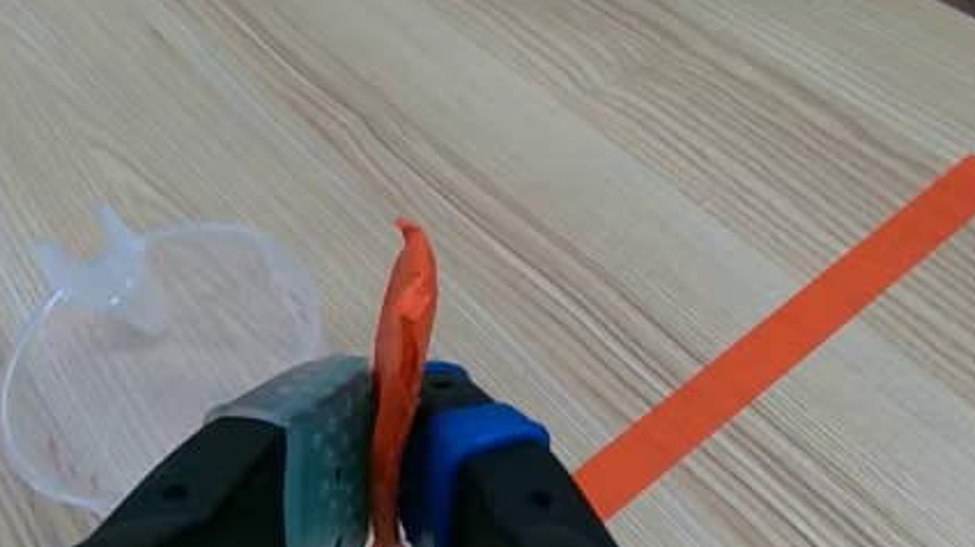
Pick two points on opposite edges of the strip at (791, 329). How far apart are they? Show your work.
Physical size ≈ 2.0 cm
Edges: (776, 311), (811, 353)
Size in pixels = √((811 − 776)² + (353 − 311)²) = 55 px
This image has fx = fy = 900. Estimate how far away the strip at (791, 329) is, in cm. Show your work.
Distance from the camera = focal length × physical size ÷ size in pixels = 900 × 2.0 ÷ 55 = 32.7 cm
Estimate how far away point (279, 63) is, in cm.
44.4
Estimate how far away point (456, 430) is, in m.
0.10
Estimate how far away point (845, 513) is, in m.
0.28
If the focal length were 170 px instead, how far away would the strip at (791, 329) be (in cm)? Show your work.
Distance from the camera = focal length × physical size ÷ size in pixels = 170 × 2.0 ÷ 55 = 6.2 cm
